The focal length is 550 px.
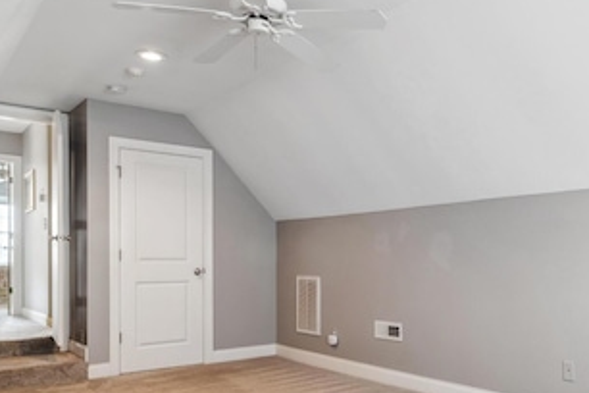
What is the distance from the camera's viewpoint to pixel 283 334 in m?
6.21

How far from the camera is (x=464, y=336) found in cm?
398

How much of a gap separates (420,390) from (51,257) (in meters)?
4.45

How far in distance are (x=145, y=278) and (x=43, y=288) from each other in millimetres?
2325

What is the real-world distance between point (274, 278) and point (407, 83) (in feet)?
11.2

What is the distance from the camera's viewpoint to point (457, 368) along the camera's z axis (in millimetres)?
4017

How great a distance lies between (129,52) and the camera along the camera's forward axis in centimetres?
446

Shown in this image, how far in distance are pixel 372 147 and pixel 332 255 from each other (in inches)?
60.7

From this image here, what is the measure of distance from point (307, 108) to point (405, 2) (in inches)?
60.6

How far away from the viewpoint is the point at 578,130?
2.99 metres

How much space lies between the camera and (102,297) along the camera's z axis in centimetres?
555

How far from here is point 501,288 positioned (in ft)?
12.2

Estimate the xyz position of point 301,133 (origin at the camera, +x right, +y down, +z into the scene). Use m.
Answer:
(0.10, -0.52, 4.91)

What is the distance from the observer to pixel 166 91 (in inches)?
211

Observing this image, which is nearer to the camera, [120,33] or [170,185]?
[120,33]

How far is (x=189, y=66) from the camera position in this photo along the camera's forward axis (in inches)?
183

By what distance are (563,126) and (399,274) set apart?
2.08 m

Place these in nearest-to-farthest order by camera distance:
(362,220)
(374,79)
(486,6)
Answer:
1. (486,6)
2. (374,79)
3. (362,220)

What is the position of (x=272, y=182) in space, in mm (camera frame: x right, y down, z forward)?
(-181, -128, 5892)

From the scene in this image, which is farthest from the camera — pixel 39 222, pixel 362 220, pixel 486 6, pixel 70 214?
pixel 39 222

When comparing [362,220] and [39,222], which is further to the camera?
[39,222]

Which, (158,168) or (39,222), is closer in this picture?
(158,168)

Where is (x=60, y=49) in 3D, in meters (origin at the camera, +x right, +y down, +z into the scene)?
(-1.58, -1.01, 4.46)
